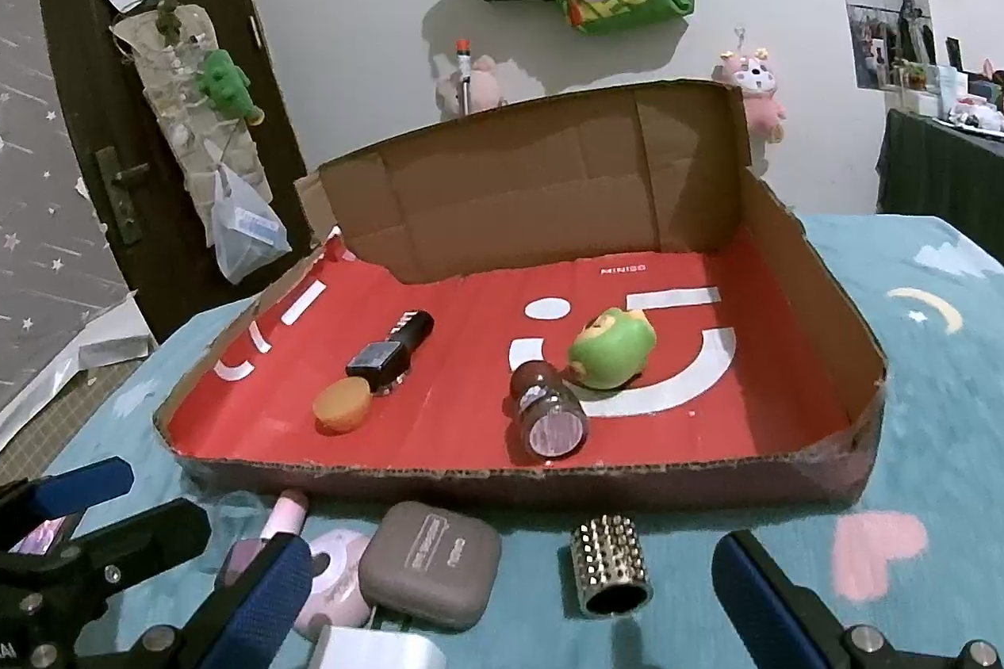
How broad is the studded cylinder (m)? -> 0.024
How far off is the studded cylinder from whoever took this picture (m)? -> 0.150
